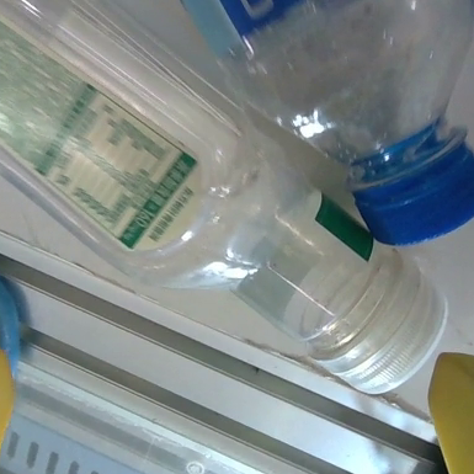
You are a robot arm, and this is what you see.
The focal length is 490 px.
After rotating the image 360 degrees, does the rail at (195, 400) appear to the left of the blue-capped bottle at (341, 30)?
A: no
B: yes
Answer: B
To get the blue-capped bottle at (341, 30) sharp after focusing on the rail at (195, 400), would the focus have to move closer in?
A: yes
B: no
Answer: A
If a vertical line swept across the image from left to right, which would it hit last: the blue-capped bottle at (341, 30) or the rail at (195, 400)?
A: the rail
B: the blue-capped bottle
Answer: B
